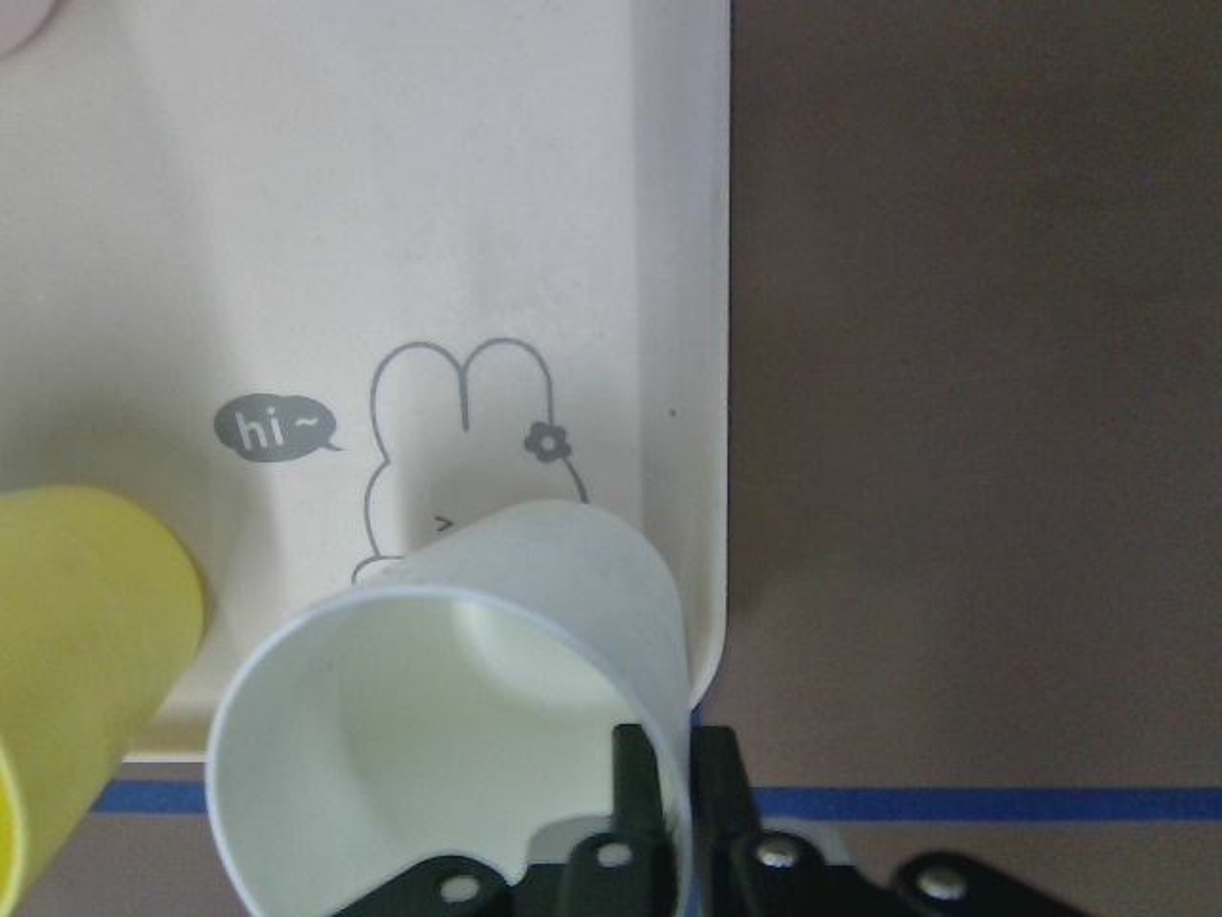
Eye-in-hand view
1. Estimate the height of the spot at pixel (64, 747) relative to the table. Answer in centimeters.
About 7.2 cm
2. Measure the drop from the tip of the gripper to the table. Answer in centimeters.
About 6.0 cm
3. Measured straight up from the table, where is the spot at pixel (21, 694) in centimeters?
About 7.6 cm
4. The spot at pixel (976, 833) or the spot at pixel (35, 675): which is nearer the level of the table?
The spot at pixel (976, 833)
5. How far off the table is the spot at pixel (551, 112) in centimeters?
About 0.0 cm
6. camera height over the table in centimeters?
About 20.0 cm
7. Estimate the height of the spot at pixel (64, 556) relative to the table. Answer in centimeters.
About 4.3 cm
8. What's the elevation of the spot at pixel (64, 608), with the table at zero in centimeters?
About 5.5 cm
